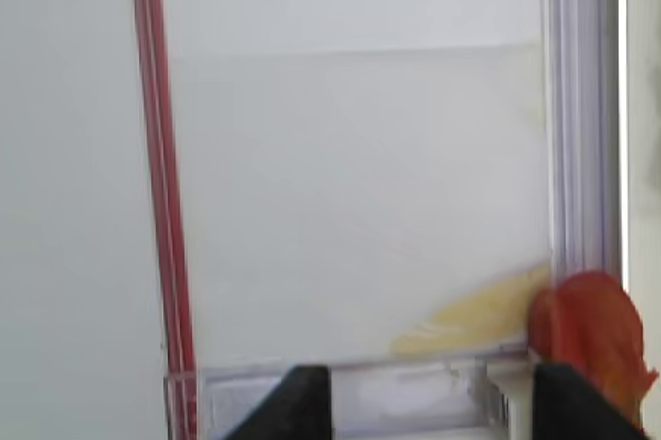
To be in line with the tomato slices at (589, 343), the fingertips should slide 2.5 inches right.
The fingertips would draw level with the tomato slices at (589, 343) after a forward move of 5.9 inches.
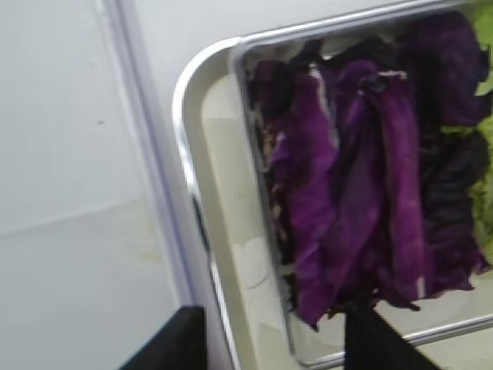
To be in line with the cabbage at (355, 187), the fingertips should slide 1.4 inches right.
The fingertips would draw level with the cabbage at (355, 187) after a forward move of 4.2 inches.
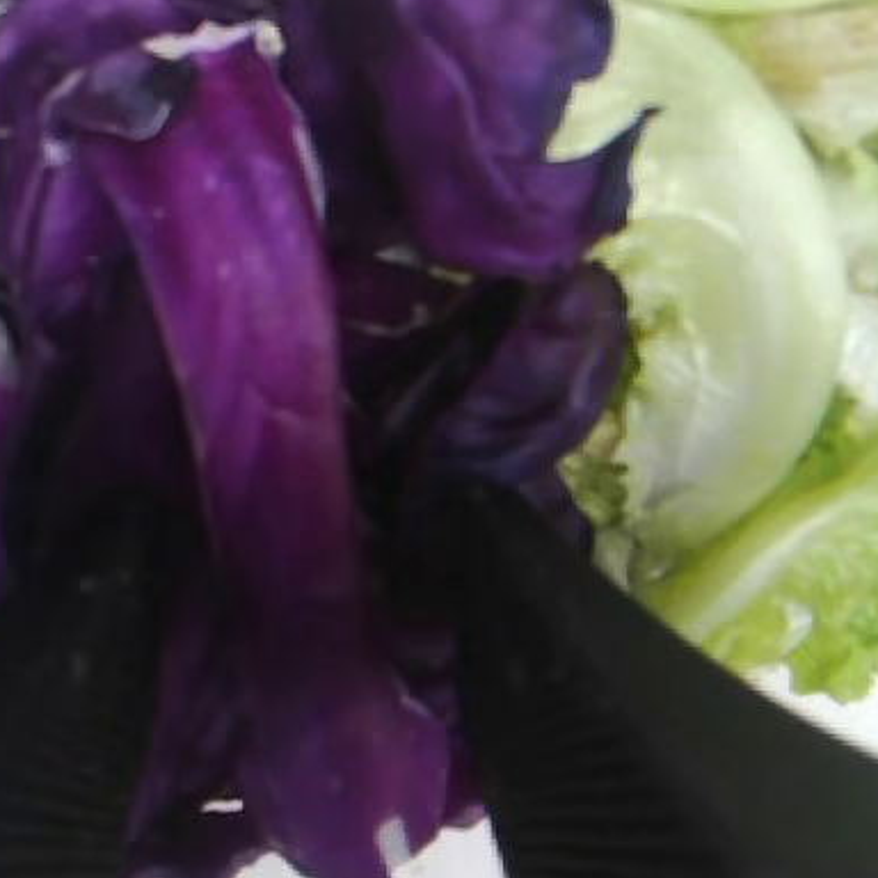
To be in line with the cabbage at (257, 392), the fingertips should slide 0.2 inches left.
